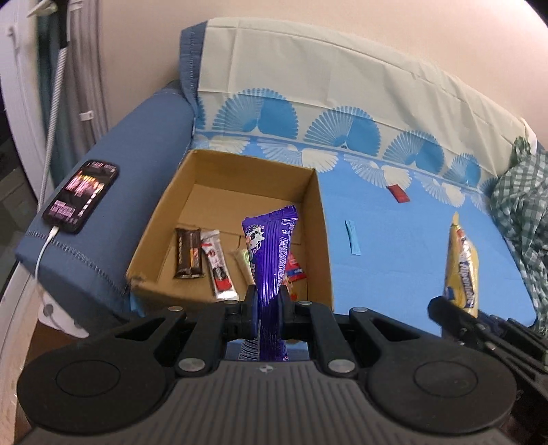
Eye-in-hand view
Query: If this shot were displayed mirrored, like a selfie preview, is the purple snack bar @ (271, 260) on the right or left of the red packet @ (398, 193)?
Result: right
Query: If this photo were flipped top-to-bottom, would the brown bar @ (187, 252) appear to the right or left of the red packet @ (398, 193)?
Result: left
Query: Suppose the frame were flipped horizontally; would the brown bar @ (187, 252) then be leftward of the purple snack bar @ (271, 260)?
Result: no
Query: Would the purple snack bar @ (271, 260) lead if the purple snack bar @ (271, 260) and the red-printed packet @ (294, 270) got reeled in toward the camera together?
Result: yes
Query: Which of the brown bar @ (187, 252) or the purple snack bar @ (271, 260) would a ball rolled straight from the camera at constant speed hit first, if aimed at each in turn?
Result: the purple snack bar
